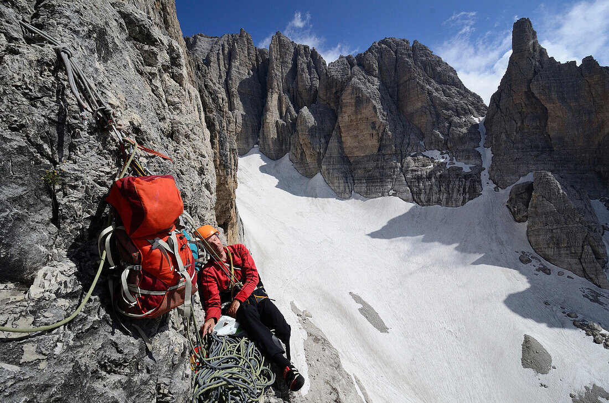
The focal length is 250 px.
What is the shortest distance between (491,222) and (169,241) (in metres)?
33.7

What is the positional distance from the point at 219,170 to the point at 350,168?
30.3m

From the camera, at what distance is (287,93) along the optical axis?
47.5 metres

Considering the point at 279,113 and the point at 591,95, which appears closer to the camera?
the point at 591,95

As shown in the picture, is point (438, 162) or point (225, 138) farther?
point (438, 162)

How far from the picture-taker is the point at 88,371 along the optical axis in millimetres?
2168

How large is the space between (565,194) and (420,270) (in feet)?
49.5

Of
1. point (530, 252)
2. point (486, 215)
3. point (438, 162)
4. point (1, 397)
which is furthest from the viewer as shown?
point (438, 162)

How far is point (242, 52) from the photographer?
4938cm

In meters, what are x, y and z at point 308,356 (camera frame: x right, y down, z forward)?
(0.11, 4.03, 6.61)

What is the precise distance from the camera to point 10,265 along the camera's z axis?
1.97m

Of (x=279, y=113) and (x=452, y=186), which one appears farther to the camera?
(x=279, y=113)

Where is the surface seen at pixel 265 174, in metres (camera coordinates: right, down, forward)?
(-6.15, -4.28, 40.06)

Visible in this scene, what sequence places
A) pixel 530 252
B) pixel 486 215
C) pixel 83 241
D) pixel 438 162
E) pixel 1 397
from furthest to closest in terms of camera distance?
pixel 438 162 → pixel 486 215 → pixel 530 252 → pixel 83 241 → pixel 1 397

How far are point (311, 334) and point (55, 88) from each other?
9.06 metres

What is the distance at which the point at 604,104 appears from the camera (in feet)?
89.4

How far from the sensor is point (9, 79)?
87.0 inches

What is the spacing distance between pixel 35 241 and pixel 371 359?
56.2ft

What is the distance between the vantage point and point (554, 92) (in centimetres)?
2930

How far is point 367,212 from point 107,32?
3247 centimetres

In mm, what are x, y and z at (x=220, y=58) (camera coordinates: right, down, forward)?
(-15713, -26583, 47281)

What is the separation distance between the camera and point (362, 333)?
54.9ft

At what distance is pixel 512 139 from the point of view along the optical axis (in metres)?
31.7
